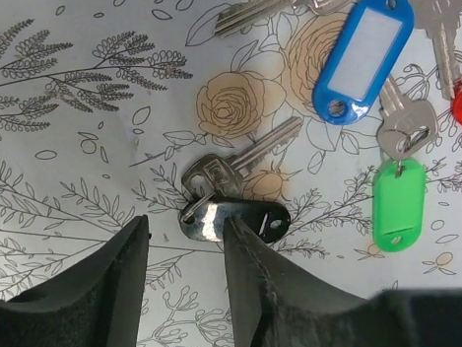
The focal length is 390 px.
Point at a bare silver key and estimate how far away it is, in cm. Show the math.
Location: (409, 127)
Endpoints: (383, 149), (417, 99)
Size in pixels = sqrt((417 - 383)^2 + (149 - 99)^2) = 60 px
True size ≈ 2.3 cm
Distance = focal length * true size / size in pixels = 390 * 2.3 / 60 = 14.9 cm
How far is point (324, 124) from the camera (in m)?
0.155
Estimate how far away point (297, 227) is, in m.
0.174
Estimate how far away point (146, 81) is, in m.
0.141
